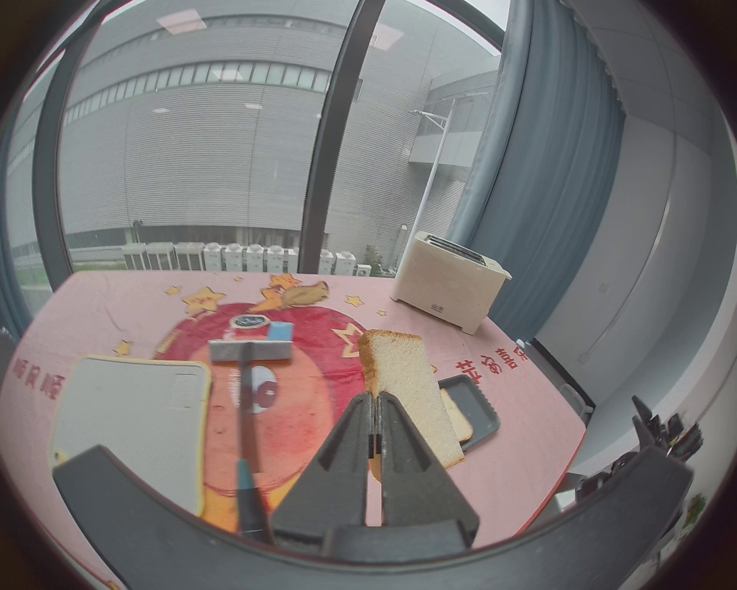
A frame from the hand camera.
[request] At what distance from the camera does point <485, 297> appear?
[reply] 40.1 cm
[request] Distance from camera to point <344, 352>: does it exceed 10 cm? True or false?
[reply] True
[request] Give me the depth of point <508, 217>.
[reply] 67.5 cm
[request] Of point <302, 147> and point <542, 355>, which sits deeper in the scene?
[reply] Point <542, 355>
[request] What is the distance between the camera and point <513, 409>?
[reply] 27.9 cm
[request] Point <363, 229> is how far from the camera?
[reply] 83.5 cm
